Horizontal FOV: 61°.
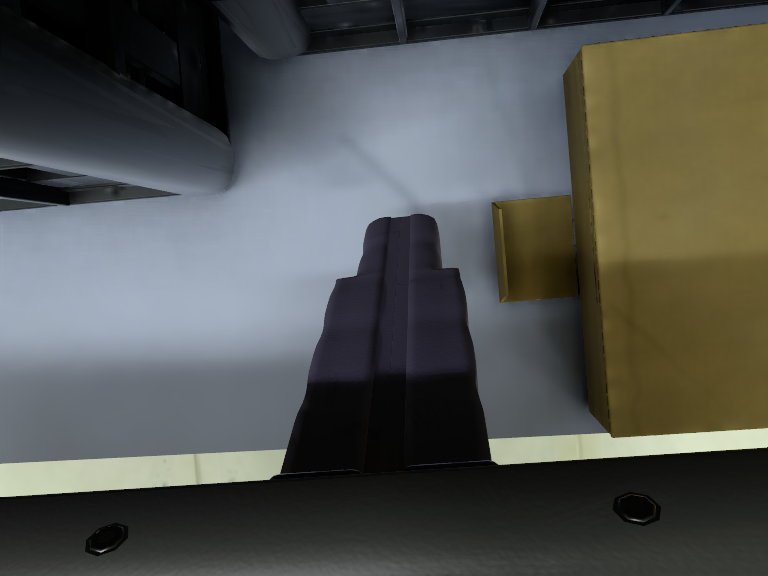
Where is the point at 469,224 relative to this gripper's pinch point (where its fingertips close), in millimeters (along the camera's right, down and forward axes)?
(26, -13, 43)

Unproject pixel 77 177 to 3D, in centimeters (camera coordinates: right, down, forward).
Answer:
(-10.9, -3.9, 23.4)

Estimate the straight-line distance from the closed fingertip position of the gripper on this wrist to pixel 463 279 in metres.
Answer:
0.051

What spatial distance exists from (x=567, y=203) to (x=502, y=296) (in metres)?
0.043

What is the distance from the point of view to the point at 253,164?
0.257 m

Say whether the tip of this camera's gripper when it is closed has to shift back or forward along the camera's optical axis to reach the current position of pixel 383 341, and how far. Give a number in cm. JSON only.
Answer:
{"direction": "back", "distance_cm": 7.6}

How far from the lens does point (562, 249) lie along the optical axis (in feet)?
0.807

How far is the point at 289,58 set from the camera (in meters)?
0.254

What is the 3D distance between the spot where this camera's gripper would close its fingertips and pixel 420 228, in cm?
2.1

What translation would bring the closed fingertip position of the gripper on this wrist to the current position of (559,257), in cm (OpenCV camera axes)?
(5.9, 0.0, 3.8)

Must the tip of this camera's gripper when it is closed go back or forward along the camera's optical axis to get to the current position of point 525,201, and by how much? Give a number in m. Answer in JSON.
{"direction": "forward", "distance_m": 0.037}

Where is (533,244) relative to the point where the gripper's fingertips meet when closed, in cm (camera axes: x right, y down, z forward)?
(4.9, -0.5, 3.8)

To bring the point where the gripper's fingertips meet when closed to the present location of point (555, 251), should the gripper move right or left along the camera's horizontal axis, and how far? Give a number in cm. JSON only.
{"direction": "right", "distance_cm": 5.8}

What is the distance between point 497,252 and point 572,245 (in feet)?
0.094

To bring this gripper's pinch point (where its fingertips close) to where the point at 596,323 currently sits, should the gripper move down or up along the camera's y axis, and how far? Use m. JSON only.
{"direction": "down", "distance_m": 0.024}

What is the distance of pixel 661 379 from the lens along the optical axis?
0.699 feet

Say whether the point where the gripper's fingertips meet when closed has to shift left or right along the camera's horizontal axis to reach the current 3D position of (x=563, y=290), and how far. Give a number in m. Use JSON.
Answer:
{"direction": "right", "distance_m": 0.061}

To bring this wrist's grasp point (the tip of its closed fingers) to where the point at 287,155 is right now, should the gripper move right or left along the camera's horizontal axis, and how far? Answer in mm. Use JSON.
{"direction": "left", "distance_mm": 44}

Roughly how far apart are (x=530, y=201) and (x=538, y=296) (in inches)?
1.41

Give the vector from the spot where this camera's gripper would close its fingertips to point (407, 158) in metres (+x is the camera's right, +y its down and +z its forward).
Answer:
(0.002, -0.038, 0.044)
